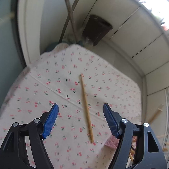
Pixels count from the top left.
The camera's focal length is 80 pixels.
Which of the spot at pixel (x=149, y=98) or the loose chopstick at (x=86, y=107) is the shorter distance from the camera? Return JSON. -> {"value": "loose chopstick at (x=86, y=107)"}
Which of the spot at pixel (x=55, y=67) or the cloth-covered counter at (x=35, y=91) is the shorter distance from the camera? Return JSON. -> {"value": "cloth-covered counter at (x=35, y=91)"}
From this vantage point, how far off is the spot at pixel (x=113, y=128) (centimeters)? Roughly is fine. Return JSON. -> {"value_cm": 7}
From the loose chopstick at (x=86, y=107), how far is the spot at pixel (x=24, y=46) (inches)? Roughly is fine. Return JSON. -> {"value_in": 11}
